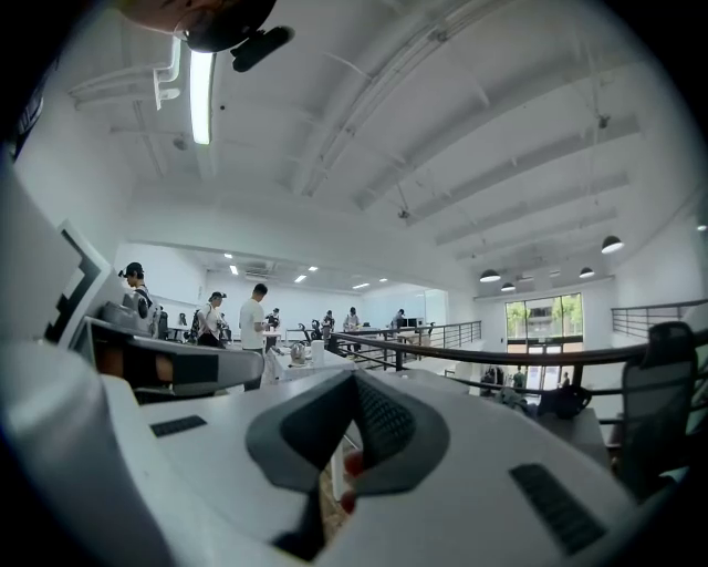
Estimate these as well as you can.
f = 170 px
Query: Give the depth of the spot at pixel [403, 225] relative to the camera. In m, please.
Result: It's roughly 4.12 meters from the lens.
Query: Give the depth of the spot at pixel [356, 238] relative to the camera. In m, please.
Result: It's roughly 3.34 meters from the lens.
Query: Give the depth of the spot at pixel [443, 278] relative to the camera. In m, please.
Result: It's roughly 5.02 meters from the lens.
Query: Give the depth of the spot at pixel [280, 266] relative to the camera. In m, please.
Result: It's roughly 5.67 meters from the lens.
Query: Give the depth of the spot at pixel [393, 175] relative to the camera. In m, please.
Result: It's roughly 2.52 meters from the lens.
